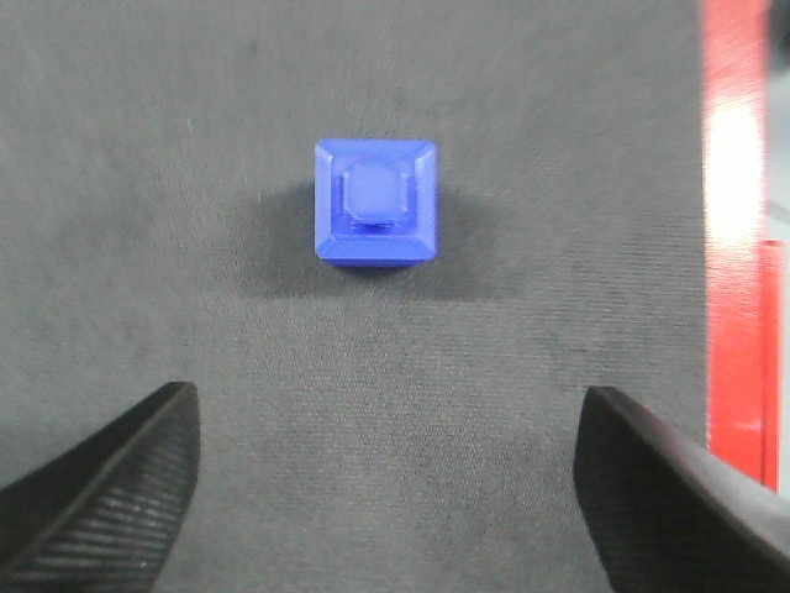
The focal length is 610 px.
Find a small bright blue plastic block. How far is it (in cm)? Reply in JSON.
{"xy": [374, 184], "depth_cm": 21.8}
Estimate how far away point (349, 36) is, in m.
0.31
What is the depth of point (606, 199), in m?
0.31
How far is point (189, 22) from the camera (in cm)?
30.9
